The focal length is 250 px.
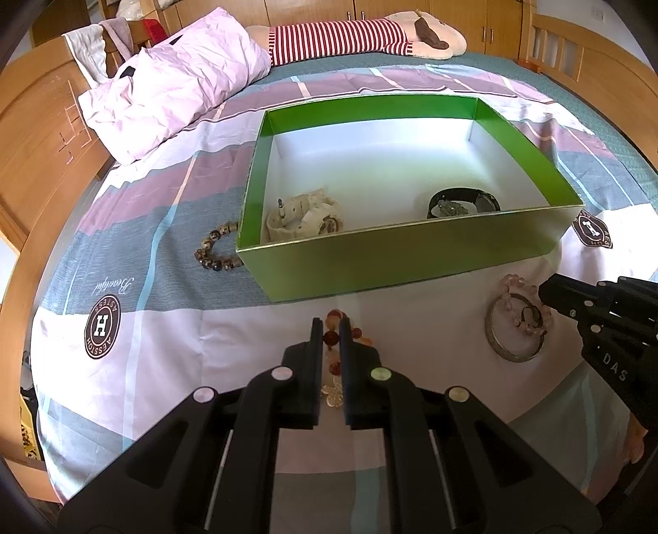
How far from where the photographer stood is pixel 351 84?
47.1cm

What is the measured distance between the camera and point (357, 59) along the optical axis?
26.00 inches

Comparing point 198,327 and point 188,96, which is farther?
point 188,96

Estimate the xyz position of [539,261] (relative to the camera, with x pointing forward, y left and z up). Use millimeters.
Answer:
(185, -207, 0)

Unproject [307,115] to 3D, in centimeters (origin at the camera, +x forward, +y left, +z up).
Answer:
(26.2, 2.5, 17.2)

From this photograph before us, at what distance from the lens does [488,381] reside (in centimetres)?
14.1

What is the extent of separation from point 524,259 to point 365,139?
0.233 m

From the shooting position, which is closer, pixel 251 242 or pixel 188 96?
pixel 251 242

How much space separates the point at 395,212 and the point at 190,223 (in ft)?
0.756

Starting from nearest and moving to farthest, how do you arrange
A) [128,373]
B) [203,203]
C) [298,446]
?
[298,446], [128,373], [203,203]

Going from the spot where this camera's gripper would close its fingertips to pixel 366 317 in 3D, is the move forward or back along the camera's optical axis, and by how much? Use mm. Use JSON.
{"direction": "forward", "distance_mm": 53}

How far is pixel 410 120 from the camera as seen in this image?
27.3 cm

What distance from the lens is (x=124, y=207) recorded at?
318mm

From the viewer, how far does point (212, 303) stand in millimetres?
204

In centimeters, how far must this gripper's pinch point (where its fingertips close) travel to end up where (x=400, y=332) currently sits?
6.9

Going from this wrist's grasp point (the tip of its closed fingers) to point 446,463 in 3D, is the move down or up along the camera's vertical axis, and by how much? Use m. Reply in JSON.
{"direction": "down", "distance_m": 0.026}

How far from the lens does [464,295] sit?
18.1cm

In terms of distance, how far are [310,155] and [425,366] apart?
27.2 cm

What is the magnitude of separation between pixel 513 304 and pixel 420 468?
18.3 cm

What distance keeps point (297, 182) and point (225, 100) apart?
0.481 metres

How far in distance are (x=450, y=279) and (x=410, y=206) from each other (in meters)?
0.088

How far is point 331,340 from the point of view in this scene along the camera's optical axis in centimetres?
12.4

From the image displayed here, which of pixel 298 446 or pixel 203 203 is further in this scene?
pixel 203 203

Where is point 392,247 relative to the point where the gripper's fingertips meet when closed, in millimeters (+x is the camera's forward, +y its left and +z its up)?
(19, -39, 43)

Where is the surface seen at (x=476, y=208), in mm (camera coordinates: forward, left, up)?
(229, -154, 56)

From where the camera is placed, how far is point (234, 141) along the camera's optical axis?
36.8 cm

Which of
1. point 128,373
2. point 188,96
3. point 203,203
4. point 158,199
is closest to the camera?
point 128,373
